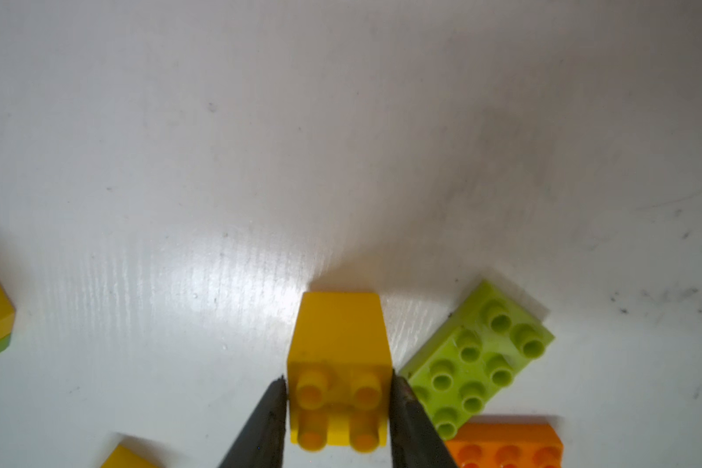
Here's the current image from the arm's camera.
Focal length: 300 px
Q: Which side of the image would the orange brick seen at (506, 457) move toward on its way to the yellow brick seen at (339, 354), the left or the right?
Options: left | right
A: left
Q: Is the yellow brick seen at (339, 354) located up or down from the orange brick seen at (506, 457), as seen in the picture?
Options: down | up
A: up
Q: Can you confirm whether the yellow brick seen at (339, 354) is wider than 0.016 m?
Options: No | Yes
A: Yes
